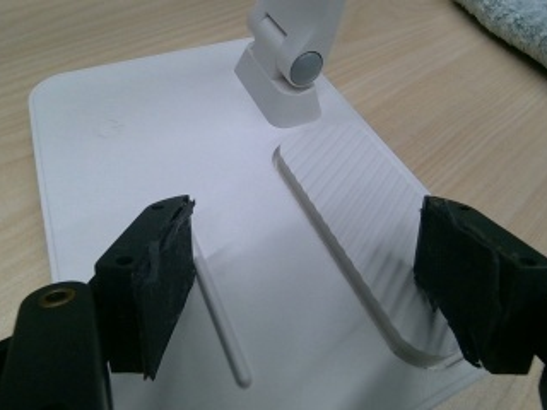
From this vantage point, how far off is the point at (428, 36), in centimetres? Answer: Approx. 24.3 cm.
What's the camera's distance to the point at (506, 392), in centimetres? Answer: Approx. 9.9 cm.
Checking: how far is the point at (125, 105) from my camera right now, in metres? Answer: Approx. 0.158 m.
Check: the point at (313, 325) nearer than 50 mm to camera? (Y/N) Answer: N.
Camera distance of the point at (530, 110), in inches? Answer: Approx. 7.9 in.
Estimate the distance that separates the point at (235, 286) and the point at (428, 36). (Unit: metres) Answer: Approx. 0.218 m.
